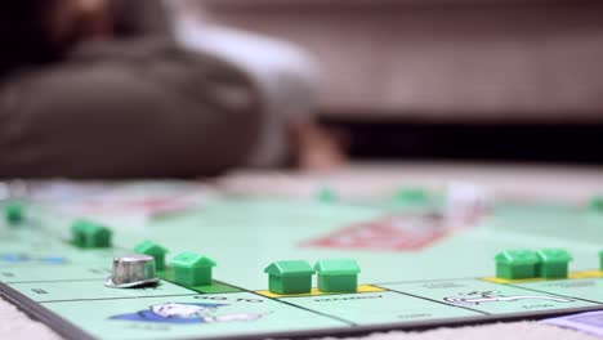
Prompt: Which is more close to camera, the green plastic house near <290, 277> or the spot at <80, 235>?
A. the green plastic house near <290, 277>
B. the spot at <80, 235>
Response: A

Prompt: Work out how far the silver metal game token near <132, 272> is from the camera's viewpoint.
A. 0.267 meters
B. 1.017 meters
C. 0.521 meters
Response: C

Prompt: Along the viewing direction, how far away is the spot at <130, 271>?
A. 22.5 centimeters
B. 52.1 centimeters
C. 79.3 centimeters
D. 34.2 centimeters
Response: B

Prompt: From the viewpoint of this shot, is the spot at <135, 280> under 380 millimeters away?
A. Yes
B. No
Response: B

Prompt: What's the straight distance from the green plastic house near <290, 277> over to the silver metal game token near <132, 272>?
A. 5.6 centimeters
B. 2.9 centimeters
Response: A

